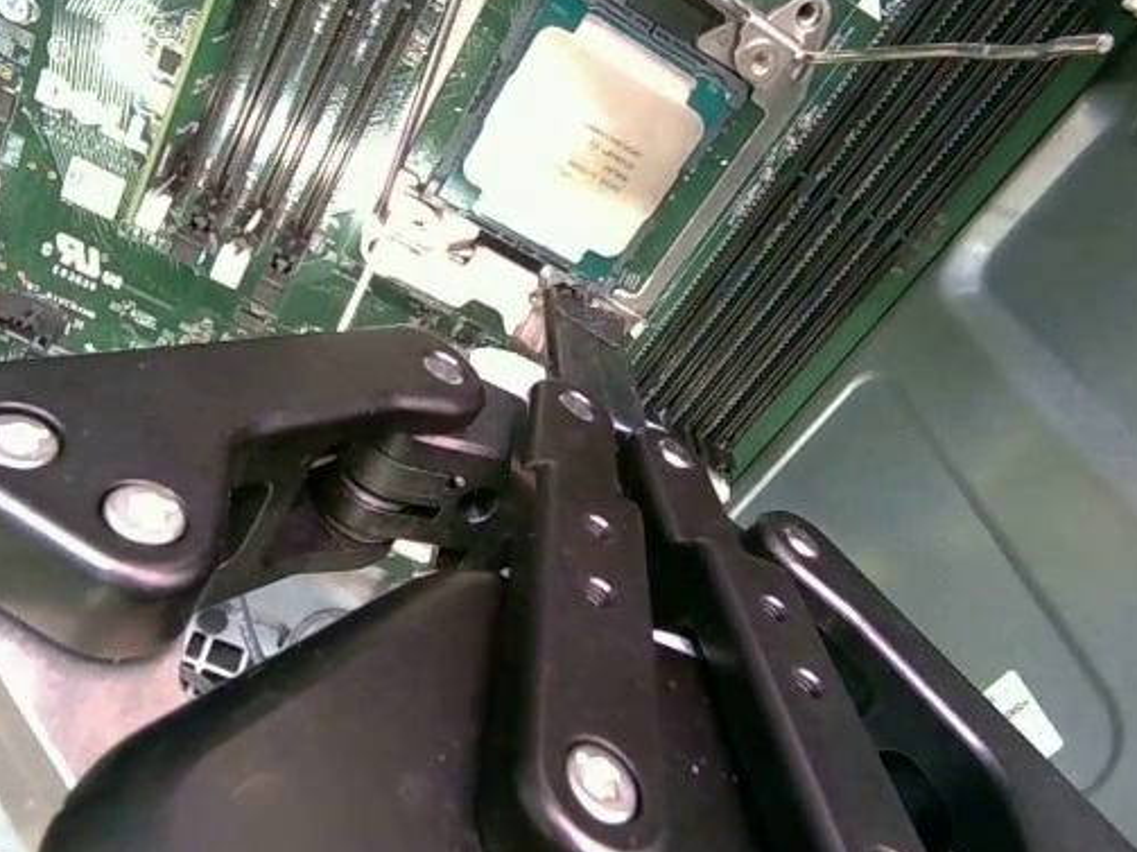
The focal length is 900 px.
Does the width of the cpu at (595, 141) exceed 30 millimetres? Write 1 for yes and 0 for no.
1
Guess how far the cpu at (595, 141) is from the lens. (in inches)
7.7
